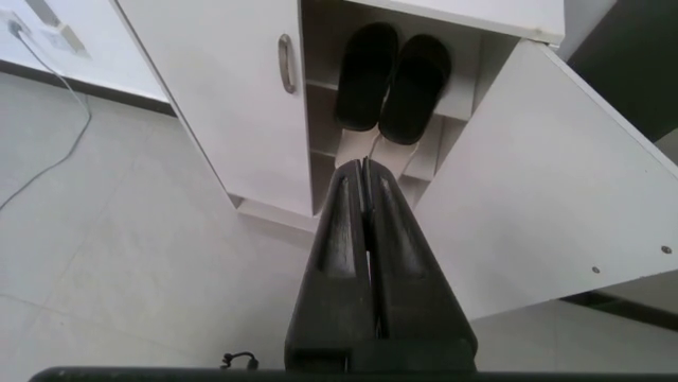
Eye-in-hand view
Prompt: Depth estimate for the spot at <250, 258>, please.
Response: Roughly 1.161 m.

Prompt: The spot at <197, 45> closer than 0.9 m to the lens? Answer yes or no.
Response: Yes.

Prompt: What distance separates the spot at <207, 103> from the camera?
Response: Roughly 0.650 m.

Prompt: Determine whether the spot at <529, 70> is positioned farther from the camera than the spot at <172, 336>. Answer yes or no.
Response: No.

Prompt: From this vantage point, how far off is the spot at <59, 230>?
Response: Roughly 1.181 m.

Prompt: How far from the camera would you say the spot at <65, 47> is?
Response: Roughly 1.138 m.

Prompt: The spot at <172, 336> from the spot at <59, 230>, distance?
Response: Roughly 0.553 m.

